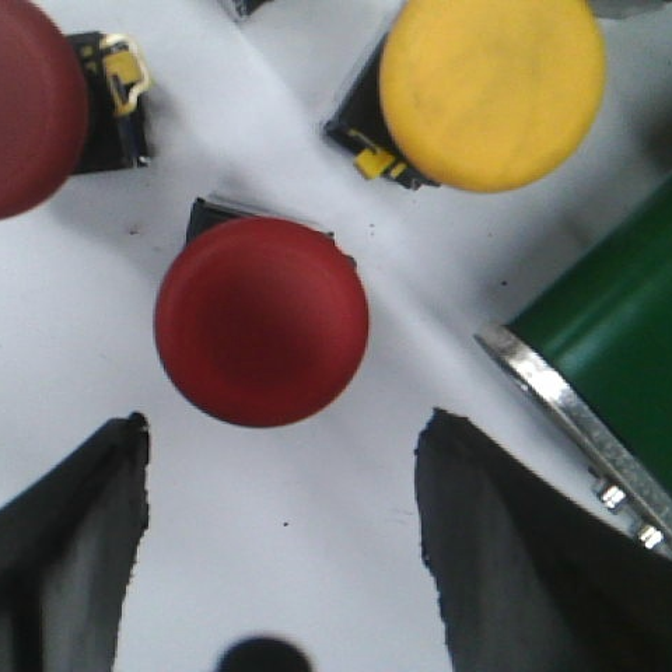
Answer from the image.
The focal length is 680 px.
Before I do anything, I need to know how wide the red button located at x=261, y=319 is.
38 mm
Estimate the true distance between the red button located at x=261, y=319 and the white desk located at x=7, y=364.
105 mm
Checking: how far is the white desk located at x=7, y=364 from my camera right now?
194 mm
